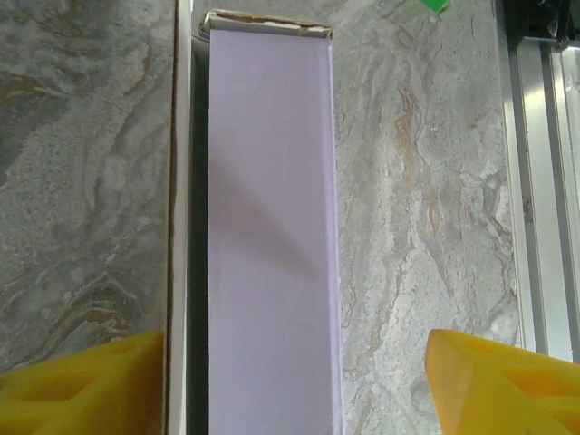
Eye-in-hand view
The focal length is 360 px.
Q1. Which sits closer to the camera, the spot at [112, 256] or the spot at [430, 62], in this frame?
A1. The spot at [112, 256].

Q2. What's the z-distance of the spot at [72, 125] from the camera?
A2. 23.4 cm.

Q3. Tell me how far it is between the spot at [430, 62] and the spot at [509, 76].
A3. 6.9 cm.

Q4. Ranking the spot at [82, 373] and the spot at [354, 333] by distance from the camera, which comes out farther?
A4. The spot at [354, 333].

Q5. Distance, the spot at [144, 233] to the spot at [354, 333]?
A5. 15.5 cm.

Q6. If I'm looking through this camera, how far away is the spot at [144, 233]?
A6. 23.2 cm.

